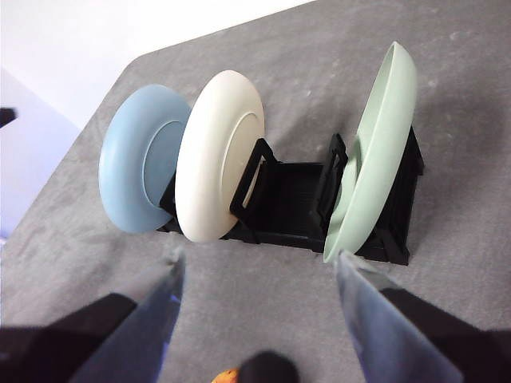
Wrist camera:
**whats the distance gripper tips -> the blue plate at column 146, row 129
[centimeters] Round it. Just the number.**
34

